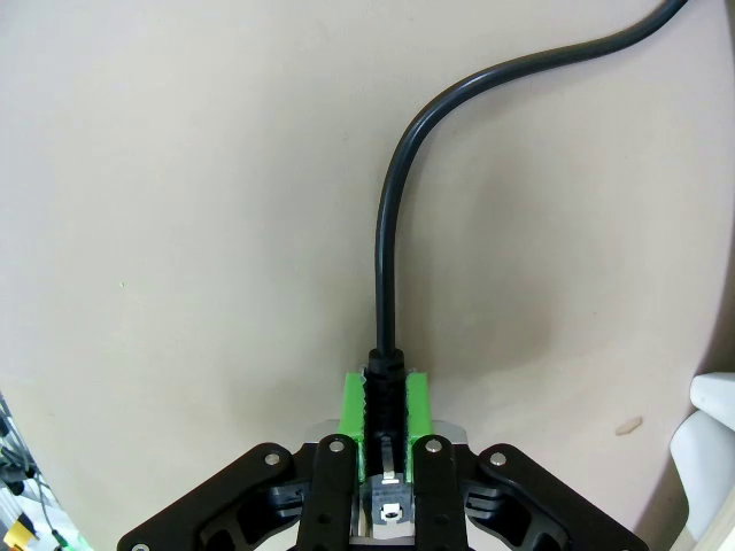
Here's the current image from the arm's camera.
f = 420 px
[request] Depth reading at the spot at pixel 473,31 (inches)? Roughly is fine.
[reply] 5
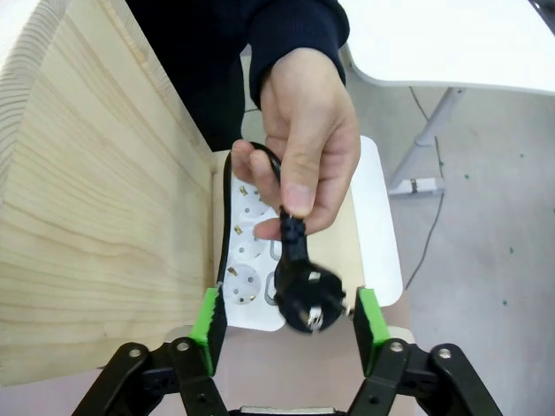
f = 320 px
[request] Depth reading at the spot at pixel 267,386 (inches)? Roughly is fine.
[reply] 14
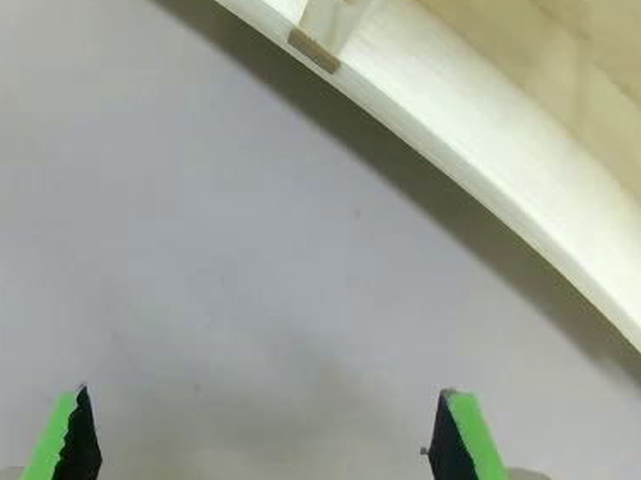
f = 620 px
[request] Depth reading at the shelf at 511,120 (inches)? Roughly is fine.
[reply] 9
